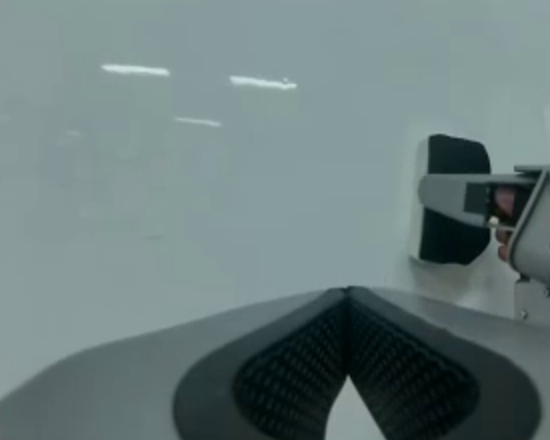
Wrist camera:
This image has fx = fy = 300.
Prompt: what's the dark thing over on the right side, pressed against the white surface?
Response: it looks like a black eraser with a pale wiping side.

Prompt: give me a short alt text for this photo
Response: gripper wiping a glossy whiteboard

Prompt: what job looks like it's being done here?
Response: it looks like a whiteboard is being wiped clean.

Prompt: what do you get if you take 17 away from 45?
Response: you get 28.

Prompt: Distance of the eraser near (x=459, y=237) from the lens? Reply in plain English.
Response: From the viewpoint of this photo, the eraser near (x=459, y=237) is 22.8 cm away.

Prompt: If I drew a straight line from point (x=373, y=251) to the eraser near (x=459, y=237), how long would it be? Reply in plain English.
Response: From point (x=373, y=251) to the eraser near (x=459, y=237) it is 7.5 cm.

